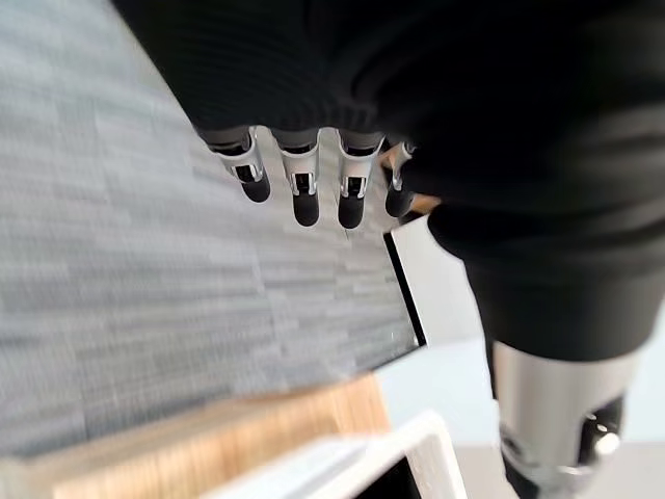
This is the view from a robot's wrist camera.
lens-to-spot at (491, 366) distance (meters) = 0.078
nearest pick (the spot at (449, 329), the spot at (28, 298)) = spot at (28, 298)
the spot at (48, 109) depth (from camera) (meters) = 0.619
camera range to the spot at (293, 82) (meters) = 0.066
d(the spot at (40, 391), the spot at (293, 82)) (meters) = 0.657
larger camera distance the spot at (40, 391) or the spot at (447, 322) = spot at (447, 322)
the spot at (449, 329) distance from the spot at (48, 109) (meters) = 1.486
